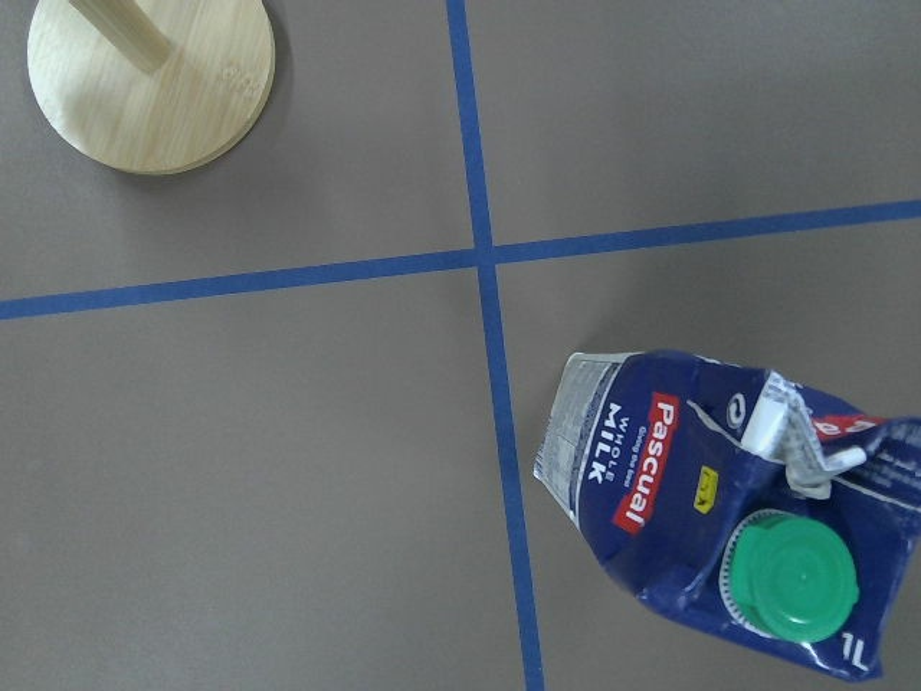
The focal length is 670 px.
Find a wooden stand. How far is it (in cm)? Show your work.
Position in the image: (154, 85)
Edges: (33, 87), (269, 87)
Span in pixels = 269 - 33 = 236 px
Actual span ≈ 12.3 cm
Distance from the camera = focal length · actual span / span in pixels = 670 · 12.3 / 236 = 34.9 cm
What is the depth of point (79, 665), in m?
0.351
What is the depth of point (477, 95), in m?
0.365
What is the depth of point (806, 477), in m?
0.170
